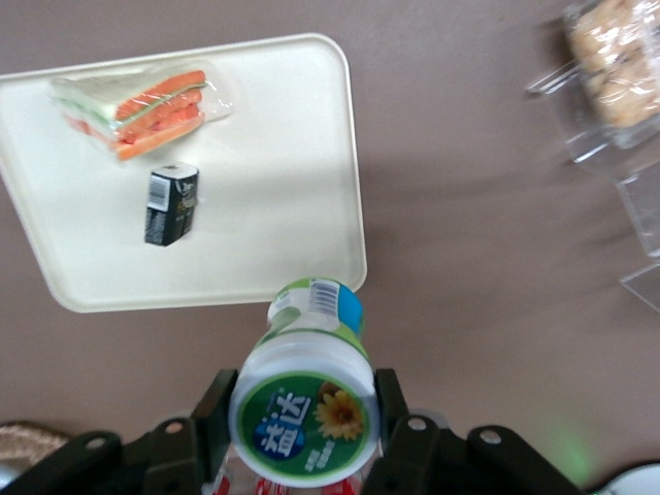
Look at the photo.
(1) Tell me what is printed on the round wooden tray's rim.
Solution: The tray is rectangular and off-white, not round and wooden, and its rim has no visible print.
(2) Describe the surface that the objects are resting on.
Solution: A plain brownish-grey tabletop
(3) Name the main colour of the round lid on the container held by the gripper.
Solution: Green with a white rim
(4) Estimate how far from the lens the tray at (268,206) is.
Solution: ~42.8 cm
